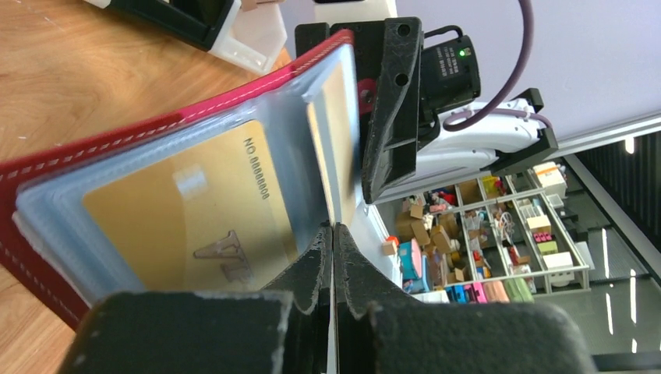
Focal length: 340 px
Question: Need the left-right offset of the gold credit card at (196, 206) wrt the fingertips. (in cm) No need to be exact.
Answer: left by 4 centimetres

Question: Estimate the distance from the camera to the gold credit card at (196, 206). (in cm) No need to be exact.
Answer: 11 centimetres

